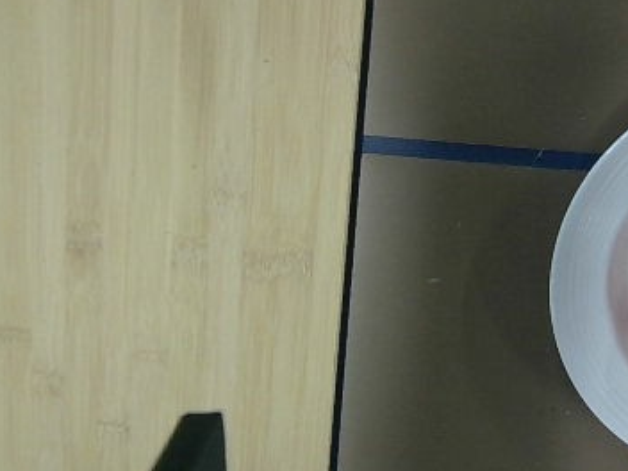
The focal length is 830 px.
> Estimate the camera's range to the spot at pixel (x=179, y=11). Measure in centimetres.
about 42.7 cm
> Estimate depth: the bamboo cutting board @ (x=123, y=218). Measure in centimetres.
about 45.9 cm
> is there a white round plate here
yes
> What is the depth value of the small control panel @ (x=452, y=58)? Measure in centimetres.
I don't see any small control panel in this image.
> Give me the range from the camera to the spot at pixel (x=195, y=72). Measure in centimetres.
about 43.4 cm
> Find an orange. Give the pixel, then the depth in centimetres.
I can't tell, because I don't see any orange.
